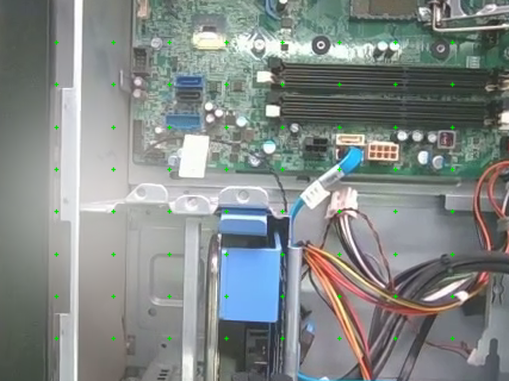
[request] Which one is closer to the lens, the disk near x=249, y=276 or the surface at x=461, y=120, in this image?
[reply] disk near x=249, y=276
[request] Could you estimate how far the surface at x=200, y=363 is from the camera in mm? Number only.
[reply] 171
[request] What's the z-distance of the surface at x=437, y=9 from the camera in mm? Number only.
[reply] 301
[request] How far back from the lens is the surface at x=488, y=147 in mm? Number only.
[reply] 306
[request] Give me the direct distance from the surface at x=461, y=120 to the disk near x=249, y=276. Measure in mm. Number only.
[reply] 200
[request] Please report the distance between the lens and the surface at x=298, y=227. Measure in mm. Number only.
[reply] 317
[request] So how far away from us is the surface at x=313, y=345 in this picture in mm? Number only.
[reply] 321
